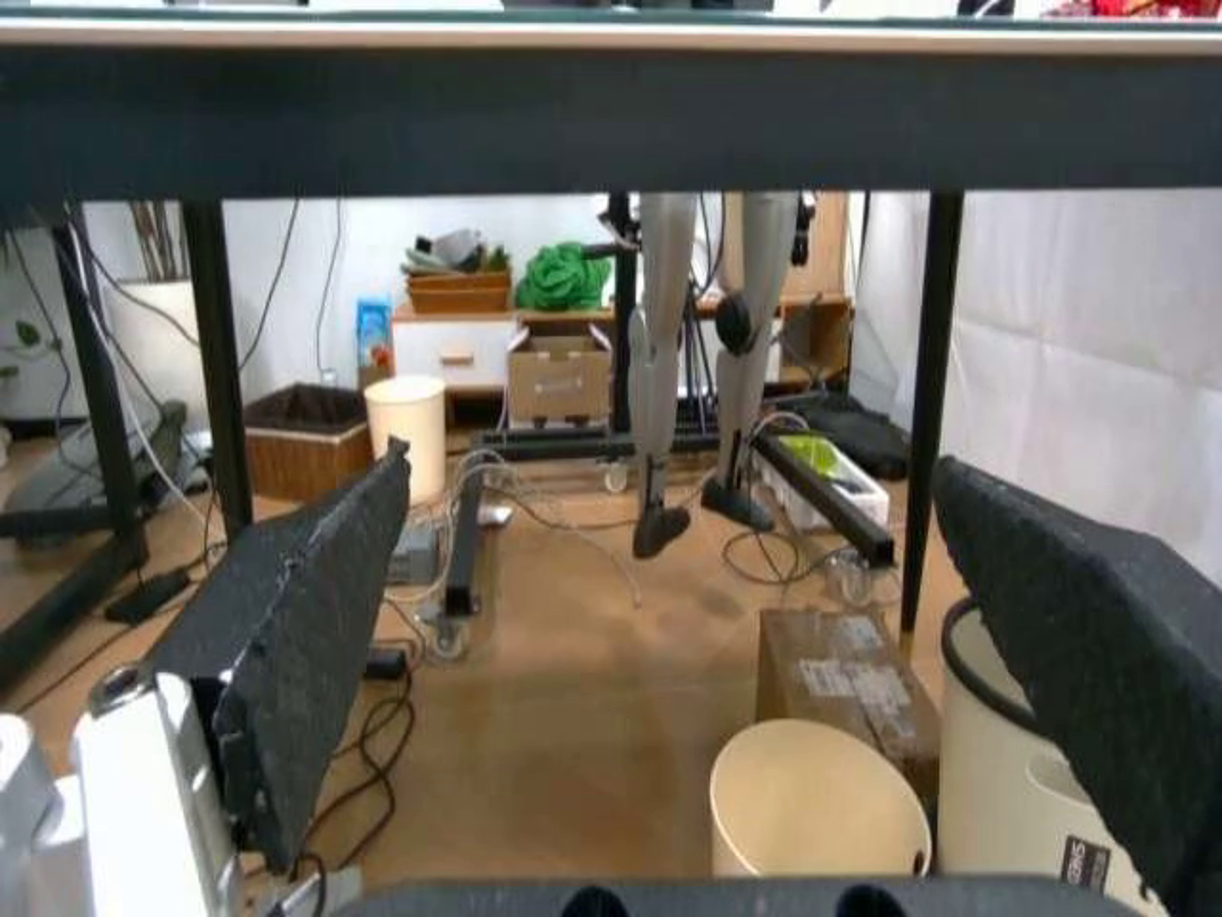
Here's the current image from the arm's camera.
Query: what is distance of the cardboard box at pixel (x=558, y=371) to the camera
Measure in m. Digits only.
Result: 2.15
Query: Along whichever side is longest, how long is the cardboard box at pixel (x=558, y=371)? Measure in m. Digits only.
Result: 0.35
